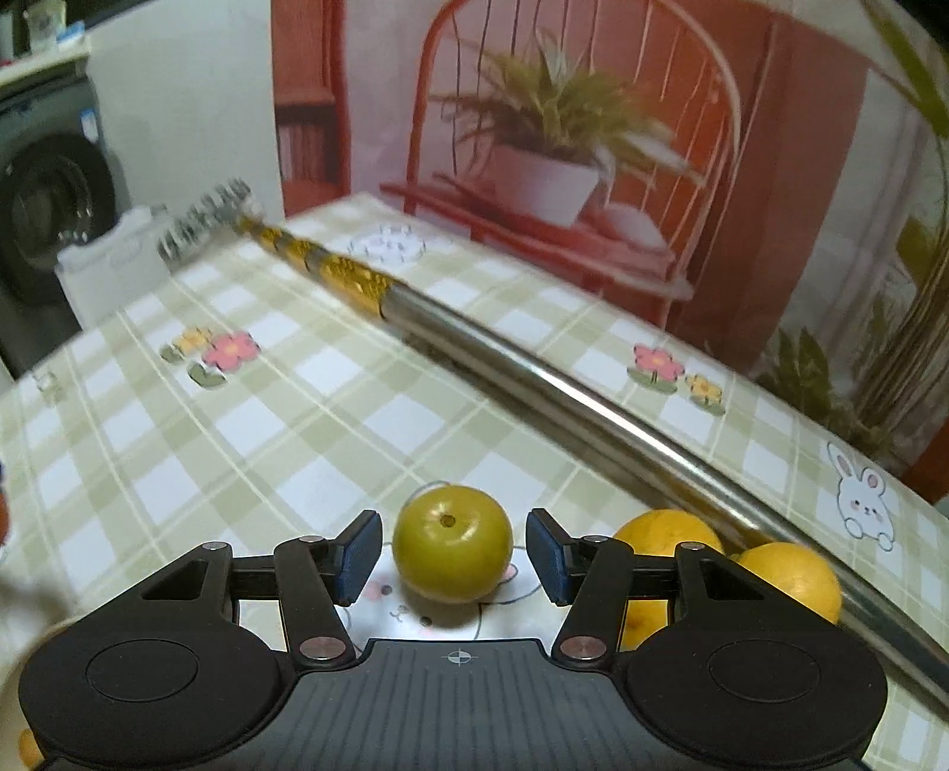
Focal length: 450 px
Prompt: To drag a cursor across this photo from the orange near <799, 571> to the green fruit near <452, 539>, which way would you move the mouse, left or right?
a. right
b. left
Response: b. left

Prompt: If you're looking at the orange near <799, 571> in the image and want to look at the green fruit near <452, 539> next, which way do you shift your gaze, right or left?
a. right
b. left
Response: b. left

